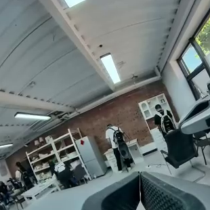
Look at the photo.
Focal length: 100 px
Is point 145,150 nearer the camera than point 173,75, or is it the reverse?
point 173,75
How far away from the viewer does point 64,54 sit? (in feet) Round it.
10
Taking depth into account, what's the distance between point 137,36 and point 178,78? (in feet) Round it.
9
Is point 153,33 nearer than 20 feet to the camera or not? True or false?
true
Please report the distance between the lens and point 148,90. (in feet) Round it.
19
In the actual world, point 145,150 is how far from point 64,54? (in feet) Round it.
19
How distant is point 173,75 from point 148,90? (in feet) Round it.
6
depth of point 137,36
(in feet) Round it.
10
